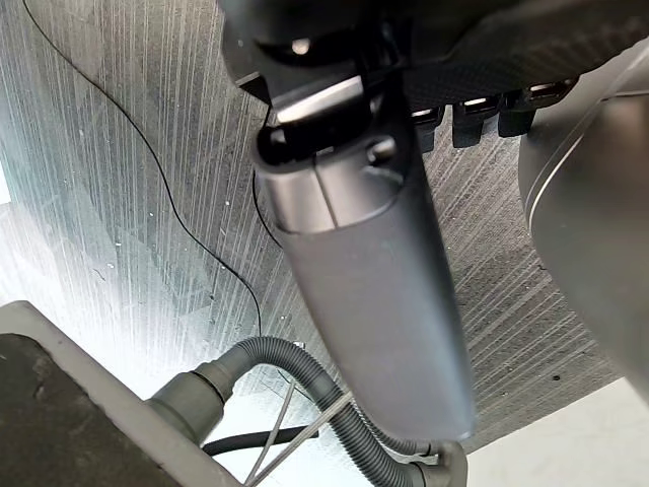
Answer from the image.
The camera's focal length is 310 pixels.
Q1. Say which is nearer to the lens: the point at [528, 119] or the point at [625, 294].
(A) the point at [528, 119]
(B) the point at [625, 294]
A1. (B)

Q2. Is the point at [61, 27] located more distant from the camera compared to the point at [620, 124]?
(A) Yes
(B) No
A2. (A)

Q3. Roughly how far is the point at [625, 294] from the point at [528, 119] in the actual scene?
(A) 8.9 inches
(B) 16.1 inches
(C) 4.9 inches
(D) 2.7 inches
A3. (D)

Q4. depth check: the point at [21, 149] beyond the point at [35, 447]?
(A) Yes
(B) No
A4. (A)

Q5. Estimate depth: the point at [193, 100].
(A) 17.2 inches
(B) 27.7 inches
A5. (B)

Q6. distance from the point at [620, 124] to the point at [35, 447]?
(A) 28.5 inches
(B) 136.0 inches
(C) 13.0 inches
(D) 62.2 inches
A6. (C)

